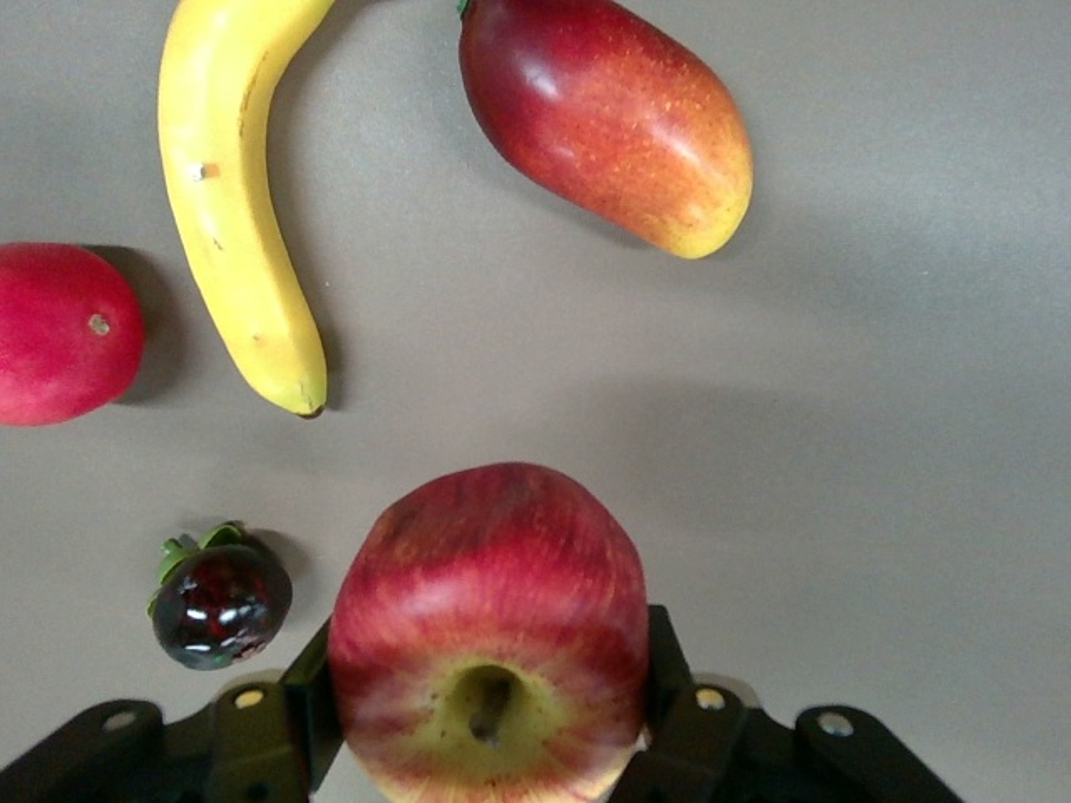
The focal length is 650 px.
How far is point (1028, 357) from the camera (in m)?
0.282
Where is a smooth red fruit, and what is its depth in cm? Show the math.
Position in the image: (72, 330)
Edges: (71, 245), (71, 417)
Apparent span = 417 - 245 = 172 px
Actual span ≈ 7.0 cm
Depth = focal length × actual span / apparent span = 650 × 7.0 / 172 = 26.5 cm
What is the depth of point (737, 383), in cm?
29.4
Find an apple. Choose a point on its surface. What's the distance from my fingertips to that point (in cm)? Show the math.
Where the fingertips would meet: at (500, 653), depth ≈ 16.4 cm
Apple: at (489, 631), depth ≈ 11.5 cm
Forward = object depth - fingertip depth = 11.5 - 16.4 = -4.9 cm
Right of the fingertips ≈ 0.1 cm
Down from the fingertips ≈ -2.3 cm
Straight-line distance = √(forward² + right² + down²) = √((-4.9)² + 0.1² + (-2.3)²) = 5.4 cm
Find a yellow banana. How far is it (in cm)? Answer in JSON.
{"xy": [228, 49], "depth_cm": 22.9}
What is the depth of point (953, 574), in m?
0.320
